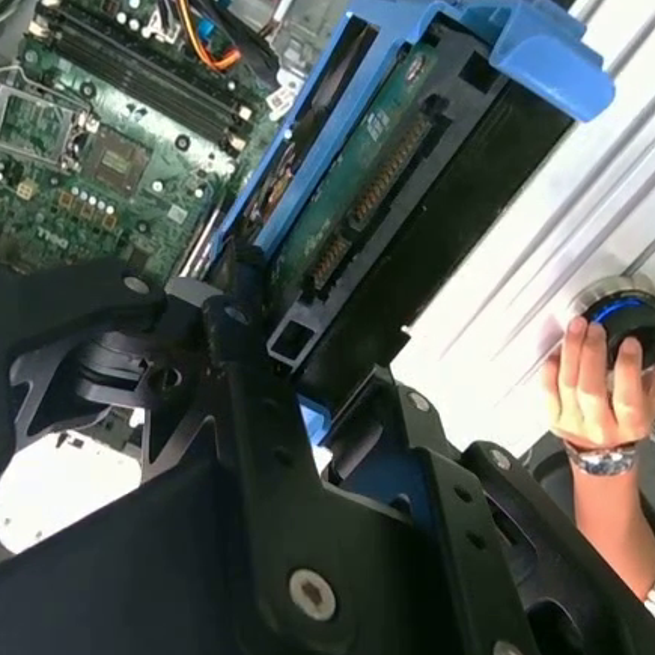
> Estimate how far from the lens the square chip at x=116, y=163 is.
That's 44.5 cm.
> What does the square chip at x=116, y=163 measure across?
Close to 4.1 cm.
